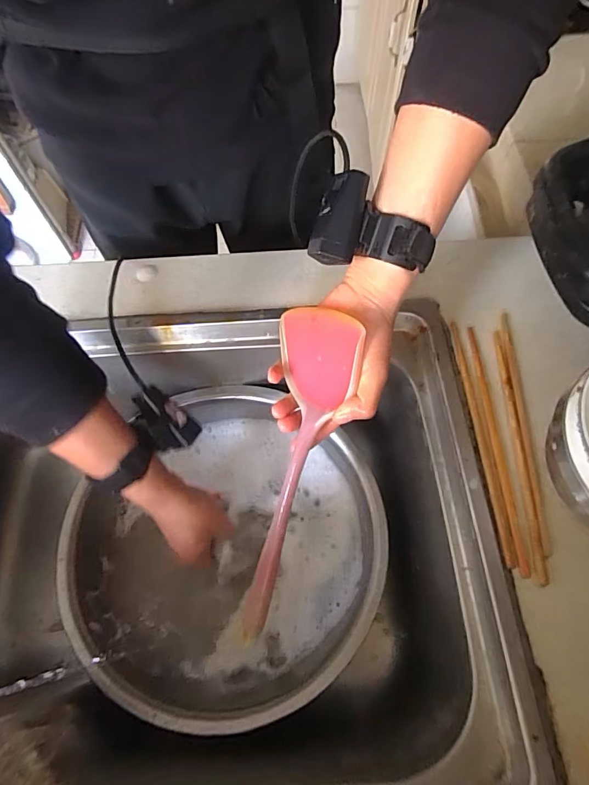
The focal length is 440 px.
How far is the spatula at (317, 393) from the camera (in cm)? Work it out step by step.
Edges: (301, 306), (255, 638)
Actual span ≈ 30.1 cm
Span in pixels = √((301 - 255)² + (638 - 306)²) = 335 px
Distance = focal length · actual span / span in pixels = 440 · 30.1 / 335 = 39.5 cm
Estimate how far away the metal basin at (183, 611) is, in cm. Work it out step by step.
Edges: (220, 386), (220, 736)
Actual span ≈ 39.6 cm
Span in pixels = 736 - 386 = 350 px
Distance = focal length · actual span / span in pixels = 440 · 39.6 / 350 = 49.8 cm
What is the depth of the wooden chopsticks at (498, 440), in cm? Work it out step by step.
Edges: (469, 327), (527, 578)
Actual span ≈ 23.6 cm
Span in pixels = √((527 - 469)² + (578 - 327)²) = 258 px
Distance = focal length · actual span / span in pixels = 440 · 23.6 / 258 = 40.2 cm
